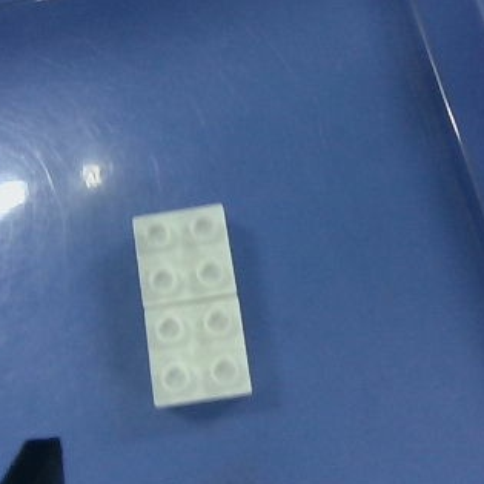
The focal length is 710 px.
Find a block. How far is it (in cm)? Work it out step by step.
Location: (195, 337)
Edge pixels: (177, 211), (203, 401)
Span in pixels = √((203 − 177)² + (401 − 211)²) = 192 px
Physical span ≈ 6.3 cm
Depth = focal length × physical span / span in pixels = 710 × 6.3 / 192 = 23.3 cm
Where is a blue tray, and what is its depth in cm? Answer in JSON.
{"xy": [280, 37], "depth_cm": 28.6}
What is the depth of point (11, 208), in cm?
26.9
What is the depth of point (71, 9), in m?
0.293
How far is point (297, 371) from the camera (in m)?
0.249
